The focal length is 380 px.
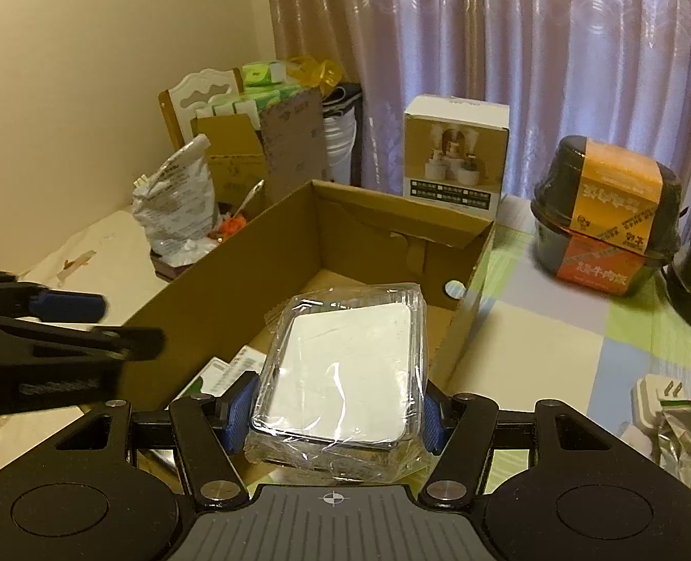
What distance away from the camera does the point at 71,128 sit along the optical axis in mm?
1069

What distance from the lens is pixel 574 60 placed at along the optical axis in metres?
1.01

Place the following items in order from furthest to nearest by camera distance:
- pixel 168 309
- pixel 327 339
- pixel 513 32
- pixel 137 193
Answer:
pixel 513 32 > pixel 137 193 > pixel 168 309 > pixel 327 339

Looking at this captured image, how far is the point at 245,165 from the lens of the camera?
106.5cm

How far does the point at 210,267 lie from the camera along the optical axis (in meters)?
0.33

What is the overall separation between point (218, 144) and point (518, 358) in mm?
995

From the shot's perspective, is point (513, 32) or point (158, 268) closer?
point (158, 268)

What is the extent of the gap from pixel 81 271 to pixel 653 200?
140.6 centimetres

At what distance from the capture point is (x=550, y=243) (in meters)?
0.43

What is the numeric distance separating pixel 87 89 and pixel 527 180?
170.8 cm

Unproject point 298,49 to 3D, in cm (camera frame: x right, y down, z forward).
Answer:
(-21.2, -108.4, 157.3)

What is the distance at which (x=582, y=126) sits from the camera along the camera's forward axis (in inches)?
44.94

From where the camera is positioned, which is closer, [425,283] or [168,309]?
[168,309]

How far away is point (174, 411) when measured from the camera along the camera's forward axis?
0.09 meters

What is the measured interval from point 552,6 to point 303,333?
1.43 m

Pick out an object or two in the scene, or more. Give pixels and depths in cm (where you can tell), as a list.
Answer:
- plastic-wrapped white pack [344, 368]: 12.5 cm
- foil sachet [690, 439]
- checked worktop [540, 332]: 39.2 cm
- white plug adapter [653, 391]: 27.9 cm

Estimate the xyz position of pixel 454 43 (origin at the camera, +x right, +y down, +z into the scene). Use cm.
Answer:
(39.4, -84.7, 115.7)

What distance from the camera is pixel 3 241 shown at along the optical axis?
980mm
